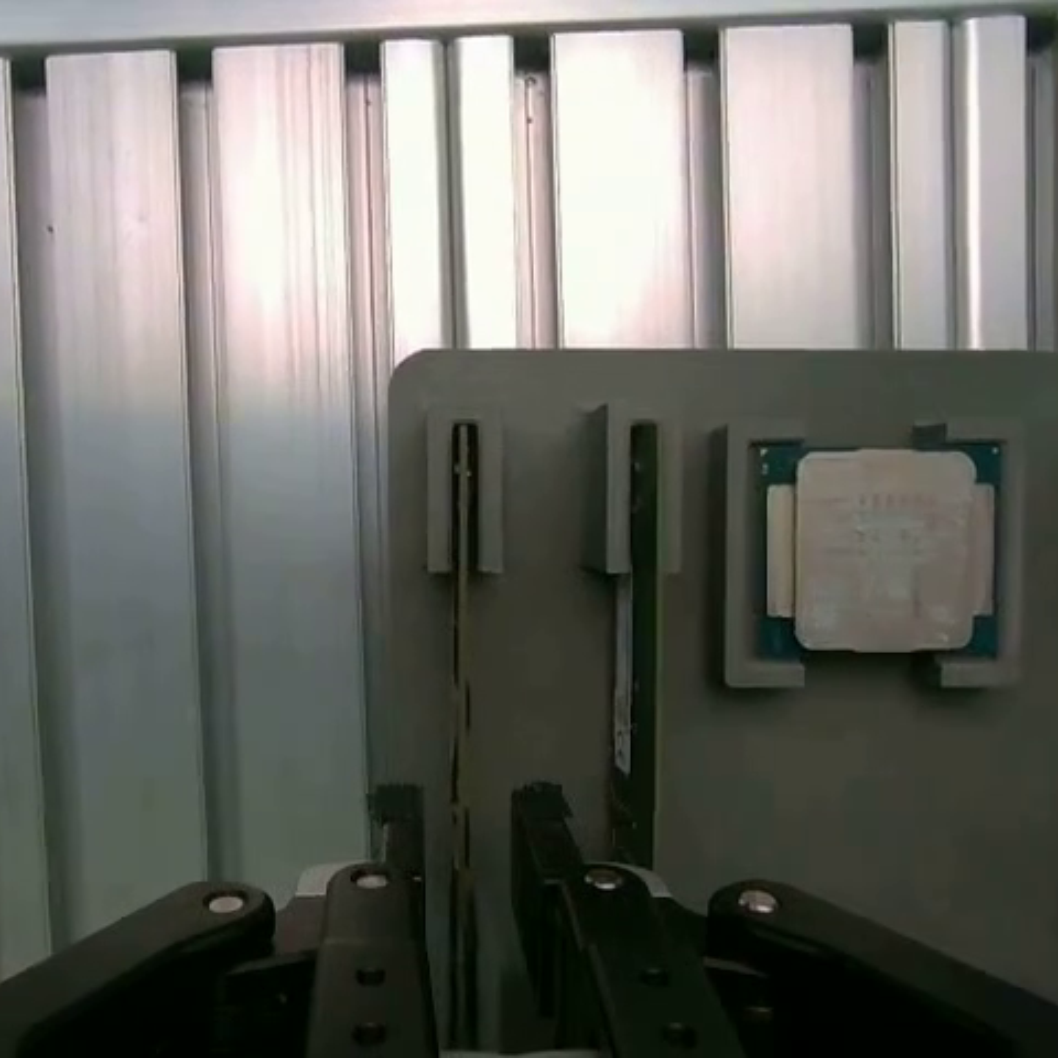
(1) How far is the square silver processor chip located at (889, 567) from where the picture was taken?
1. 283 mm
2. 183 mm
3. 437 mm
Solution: 2. 183 mm
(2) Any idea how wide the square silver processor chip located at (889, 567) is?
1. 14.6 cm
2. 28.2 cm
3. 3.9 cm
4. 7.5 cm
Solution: 3. 3.9 cm
